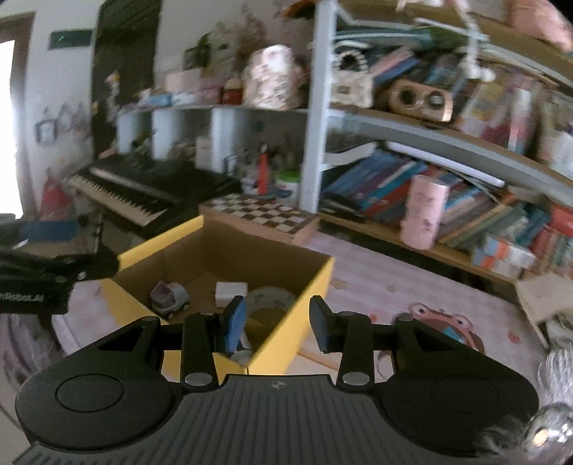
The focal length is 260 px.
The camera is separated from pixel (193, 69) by 1025 mm.
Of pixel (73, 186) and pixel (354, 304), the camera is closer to pixel (354, 304).
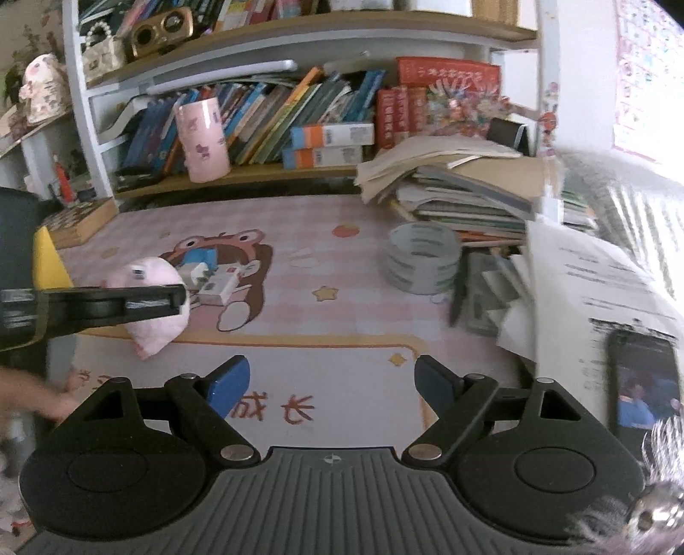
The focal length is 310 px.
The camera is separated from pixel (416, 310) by 303 mm.
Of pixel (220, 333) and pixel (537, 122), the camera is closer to pixel (220, 333).
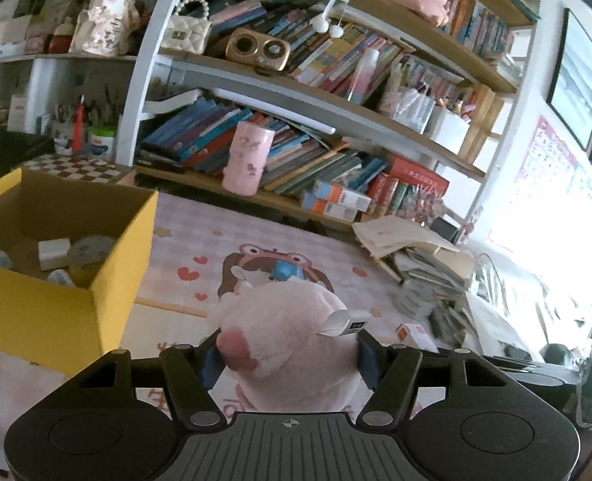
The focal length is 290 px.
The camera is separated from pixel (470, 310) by 503 mm.
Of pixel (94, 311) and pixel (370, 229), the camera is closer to pixel (94, 311).
